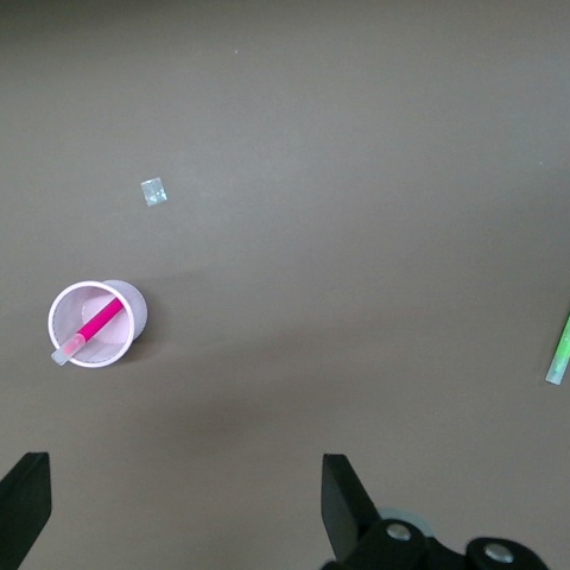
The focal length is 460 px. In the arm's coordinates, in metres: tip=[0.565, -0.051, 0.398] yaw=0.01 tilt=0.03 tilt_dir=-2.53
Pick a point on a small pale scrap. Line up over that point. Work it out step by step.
Small pale scrap: at (154, 190)
Going straight down, the gripper lands at: (218, 305)
Gap right in the image ≈ -0.073 m
Gap up in the image ≈ 0.140 m
Image right, in the arm's axes = (cos(yaw), sin(yaw)) = (cos(0.01), sin(0.01)) = (1.000, 0.010)
Image up, in the arm's axes = (-sin(yaw), cos(yaw)) = (-0.010, 1.000)
Move = gap right × image right + gap up × image up = -0.073 × (1.000, 0.010) + 0.140 × (-0.010, 1.000) = (-0.074, 0.139) m
New position = tip + move = (0.565, -0.051) + (-0.074, 0.139) = (0.491, 0.088) m
Length of the move = √((-0.074)² + 0.139²) = 0.157 m
Lined up to begin with (within 0.02 m)? 0.157 ≥ 0.02, so no
